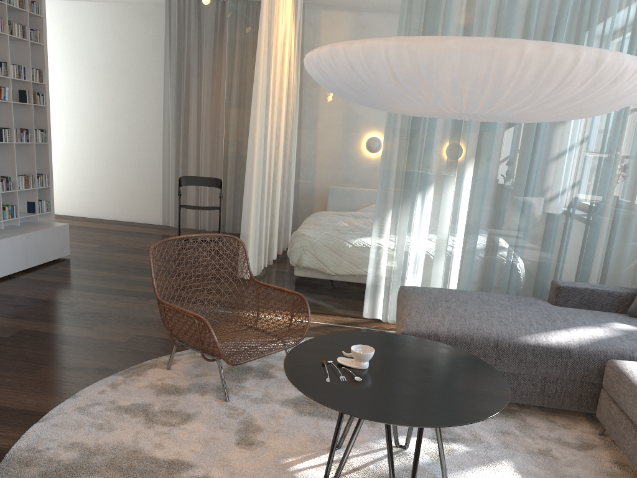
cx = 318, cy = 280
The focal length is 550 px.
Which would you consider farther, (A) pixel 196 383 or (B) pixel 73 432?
(A) pixel 196 383

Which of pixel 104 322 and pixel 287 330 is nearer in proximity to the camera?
pixel 287 330

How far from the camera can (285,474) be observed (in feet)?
7.12

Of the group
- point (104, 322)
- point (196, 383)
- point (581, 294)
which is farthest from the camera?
point (104, 322)

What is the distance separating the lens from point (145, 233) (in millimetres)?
6863

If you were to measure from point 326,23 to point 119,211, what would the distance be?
4.95 m

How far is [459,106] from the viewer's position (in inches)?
81.6

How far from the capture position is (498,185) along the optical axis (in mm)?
3616

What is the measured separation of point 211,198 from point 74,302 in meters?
3.14

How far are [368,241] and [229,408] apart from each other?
1663 millimetres

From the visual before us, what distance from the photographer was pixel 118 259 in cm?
544

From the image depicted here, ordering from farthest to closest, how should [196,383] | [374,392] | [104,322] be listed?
[104,322], [196,383], [374,392]

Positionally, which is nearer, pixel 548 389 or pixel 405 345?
pixel 405 345

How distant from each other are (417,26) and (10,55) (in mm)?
3506

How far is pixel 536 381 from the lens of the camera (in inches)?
107

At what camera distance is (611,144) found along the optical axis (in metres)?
3.46

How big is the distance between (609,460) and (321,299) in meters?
2.09

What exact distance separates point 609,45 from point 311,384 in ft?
9.48

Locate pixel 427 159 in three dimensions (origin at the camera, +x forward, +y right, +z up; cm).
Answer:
(364, 72, 80)

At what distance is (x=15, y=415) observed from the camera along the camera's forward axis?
2466 mm

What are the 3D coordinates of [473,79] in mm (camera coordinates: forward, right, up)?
(1829, 514, 668)

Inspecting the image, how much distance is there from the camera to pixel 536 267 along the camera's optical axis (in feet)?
12.2

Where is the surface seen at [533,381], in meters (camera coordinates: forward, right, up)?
(2.71, 1.06, -0.50)
